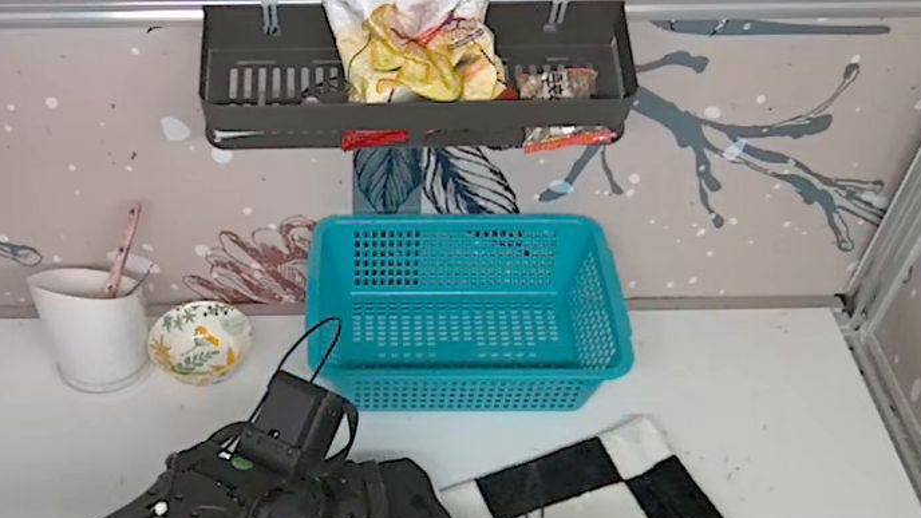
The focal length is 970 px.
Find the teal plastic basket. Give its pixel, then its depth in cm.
(447, 313), 123.2 cm
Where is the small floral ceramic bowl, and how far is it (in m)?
(201, 344), 1.190 m
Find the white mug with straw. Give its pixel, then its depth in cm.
(93, 315), 106.2 cm
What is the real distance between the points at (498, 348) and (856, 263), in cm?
47.9
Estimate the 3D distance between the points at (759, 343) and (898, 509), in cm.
26.0
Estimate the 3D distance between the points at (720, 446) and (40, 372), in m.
0.797
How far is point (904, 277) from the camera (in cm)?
120.3
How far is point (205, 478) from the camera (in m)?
0.659
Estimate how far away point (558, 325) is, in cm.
121.6
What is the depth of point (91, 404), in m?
1.159
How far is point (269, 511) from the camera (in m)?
0.672
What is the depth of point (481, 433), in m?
1.097
